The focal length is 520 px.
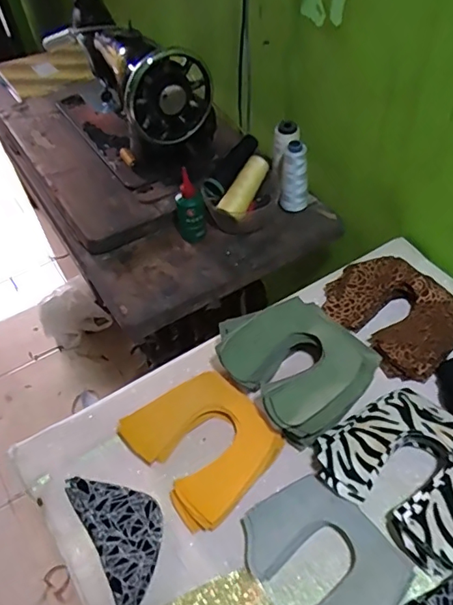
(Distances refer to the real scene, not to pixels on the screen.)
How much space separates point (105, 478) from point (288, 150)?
52.1 centimetres

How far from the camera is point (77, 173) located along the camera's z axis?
37.38 inches

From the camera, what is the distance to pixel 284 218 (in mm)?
846

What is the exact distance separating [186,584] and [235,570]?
0.161ft

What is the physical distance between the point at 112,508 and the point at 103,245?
418 mm

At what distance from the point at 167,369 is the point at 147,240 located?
0.255 meters

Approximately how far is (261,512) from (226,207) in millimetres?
450

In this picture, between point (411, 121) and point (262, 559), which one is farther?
point (411, 121)

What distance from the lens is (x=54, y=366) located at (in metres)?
1.578

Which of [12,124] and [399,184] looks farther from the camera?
[12,124]

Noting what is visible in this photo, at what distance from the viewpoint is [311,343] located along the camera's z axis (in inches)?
24.31

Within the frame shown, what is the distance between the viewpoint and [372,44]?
2.302 ft

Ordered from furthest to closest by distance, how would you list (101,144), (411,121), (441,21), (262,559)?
1. (101,144)
2. (411,121)
3. (441,21)
4. (262,559)

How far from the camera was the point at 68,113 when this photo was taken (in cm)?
106.1

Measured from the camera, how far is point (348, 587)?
1.514 ft

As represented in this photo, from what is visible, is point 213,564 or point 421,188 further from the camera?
point 421,188

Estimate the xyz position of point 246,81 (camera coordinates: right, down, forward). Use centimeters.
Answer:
(3.5, -38.3, 91.5)

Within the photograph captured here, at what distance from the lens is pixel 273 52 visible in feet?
2.869

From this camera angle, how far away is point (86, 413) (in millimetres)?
624

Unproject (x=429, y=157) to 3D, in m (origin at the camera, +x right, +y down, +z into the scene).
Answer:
(0.265, -0.189, 0.673)

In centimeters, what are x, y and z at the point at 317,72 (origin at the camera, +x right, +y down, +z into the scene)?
(14.0, -35.0, 79.7)

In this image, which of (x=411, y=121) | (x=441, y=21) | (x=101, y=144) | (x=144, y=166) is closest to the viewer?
(x=441, y=21)

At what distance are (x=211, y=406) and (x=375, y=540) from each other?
22.6 cm
